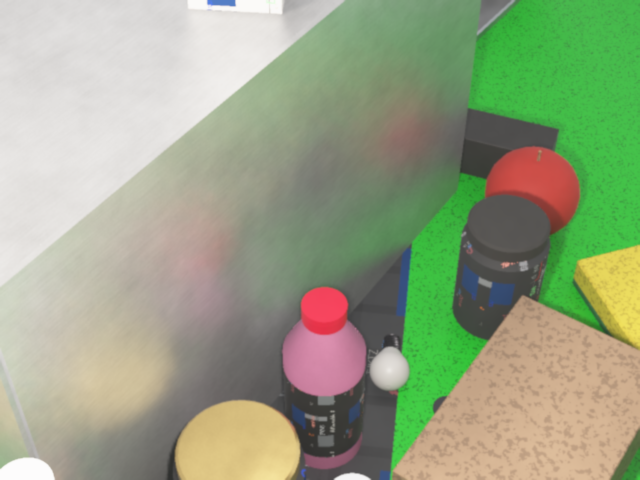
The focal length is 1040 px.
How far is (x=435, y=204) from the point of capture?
37.05 inches

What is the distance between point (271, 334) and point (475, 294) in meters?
0.170

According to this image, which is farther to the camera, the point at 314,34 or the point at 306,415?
the point at 306,415

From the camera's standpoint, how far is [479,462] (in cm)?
68.3

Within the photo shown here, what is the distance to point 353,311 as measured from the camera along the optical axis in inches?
34.38

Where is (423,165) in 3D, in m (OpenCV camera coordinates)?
(0.087, -0.062, 0.874)

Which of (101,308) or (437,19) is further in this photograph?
(437,19)

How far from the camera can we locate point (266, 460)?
642 mm

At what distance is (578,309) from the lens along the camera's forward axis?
87.5cm

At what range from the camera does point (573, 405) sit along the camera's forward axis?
0.715 meters

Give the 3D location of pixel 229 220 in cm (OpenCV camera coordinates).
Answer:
(-5.5, -1.2, 63.1)

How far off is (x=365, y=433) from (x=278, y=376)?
0.079m

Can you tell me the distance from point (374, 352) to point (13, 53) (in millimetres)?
382

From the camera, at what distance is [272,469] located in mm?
637

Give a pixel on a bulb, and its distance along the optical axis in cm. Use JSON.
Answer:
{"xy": [389, 365], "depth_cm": 79.7}

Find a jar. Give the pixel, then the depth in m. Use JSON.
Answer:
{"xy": [499, 261], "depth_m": 0.782}

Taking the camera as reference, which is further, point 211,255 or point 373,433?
point 373,433

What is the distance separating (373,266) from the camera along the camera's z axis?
0.872 m

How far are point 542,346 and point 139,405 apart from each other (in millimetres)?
296
